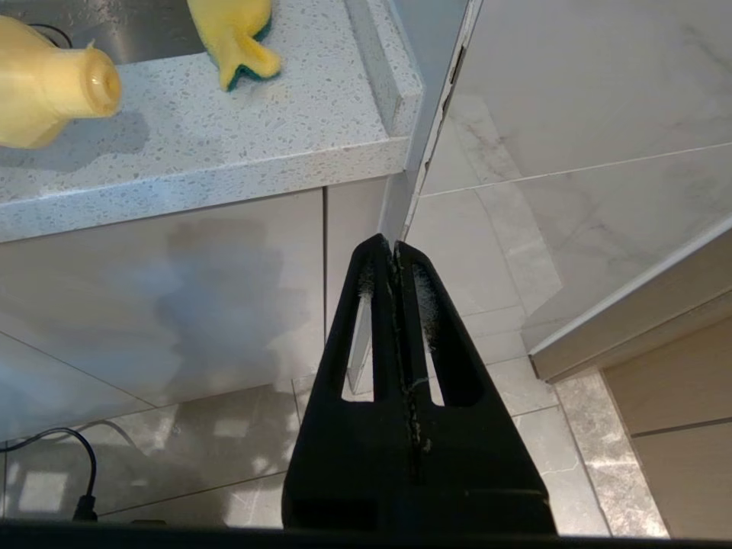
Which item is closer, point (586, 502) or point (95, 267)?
point (95, 267)

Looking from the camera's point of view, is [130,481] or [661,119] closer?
[661,119]

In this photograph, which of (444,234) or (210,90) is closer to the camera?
(210,90)

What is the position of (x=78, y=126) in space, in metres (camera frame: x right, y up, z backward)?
(-0.179, 0.092, -0.297)

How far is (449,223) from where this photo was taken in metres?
0.405

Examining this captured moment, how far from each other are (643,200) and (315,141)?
0.322 meters

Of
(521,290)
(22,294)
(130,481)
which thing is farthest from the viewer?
(130,481)

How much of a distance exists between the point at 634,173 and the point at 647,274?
1.040 ft

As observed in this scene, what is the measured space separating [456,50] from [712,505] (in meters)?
1.006

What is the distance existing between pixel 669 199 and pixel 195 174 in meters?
0.421

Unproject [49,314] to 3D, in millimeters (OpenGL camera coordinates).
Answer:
(-308, -39, -462)

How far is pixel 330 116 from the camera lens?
312 millimetres

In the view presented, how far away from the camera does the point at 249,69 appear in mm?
310

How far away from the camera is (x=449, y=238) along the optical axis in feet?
1.427

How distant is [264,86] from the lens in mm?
318

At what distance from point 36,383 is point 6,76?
58.3cm

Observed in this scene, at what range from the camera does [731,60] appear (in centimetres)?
29.6

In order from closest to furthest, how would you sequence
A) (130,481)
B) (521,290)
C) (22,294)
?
(22,294) < (521,290) < (130,481)

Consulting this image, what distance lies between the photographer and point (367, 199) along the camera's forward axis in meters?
0.397

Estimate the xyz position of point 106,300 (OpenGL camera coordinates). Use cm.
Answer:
(-25.2, -2.5, -46.4)

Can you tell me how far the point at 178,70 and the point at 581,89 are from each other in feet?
0.829

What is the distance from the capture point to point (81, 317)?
48.8 centimetres

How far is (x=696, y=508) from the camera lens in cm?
91.7
